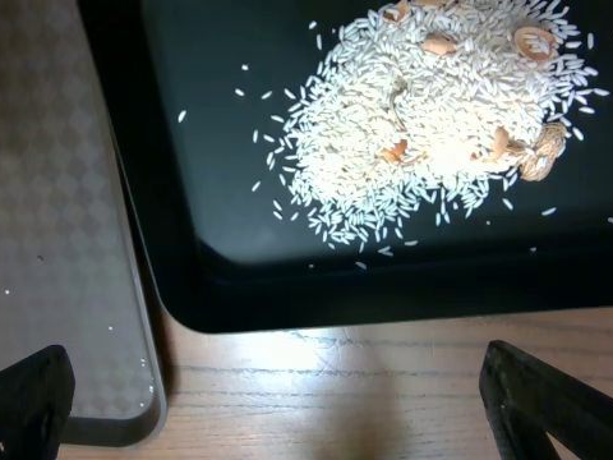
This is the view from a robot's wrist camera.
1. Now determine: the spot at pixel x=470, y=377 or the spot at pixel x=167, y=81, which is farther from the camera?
the spot at pixel x=470, y=377
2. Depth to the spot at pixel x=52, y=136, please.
~225 millimeters
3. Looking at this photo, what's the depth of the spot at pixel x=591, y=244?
~220 millimeters
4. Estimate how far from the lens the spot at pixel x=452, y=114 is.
~199 millimeters
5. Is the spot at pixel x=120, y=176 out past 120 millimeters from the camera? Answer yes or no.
yes
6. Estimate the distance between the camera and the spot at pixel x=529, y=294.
~200 millimeters
